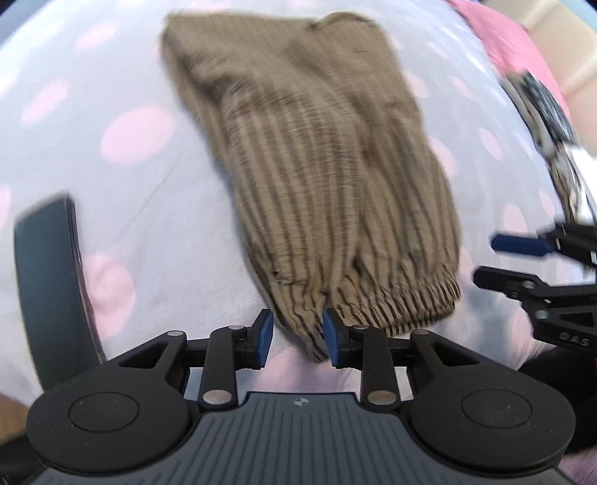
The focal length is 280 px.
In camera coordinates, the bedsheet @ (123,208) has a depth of 6.0 in.
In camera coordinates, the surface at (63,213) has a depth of 5.2 in.
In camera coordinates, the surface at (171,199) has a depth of 6.5 in.
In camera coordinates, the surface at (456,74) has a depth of 14.1 in.
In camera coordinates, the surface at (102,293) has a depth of 5.2 in.
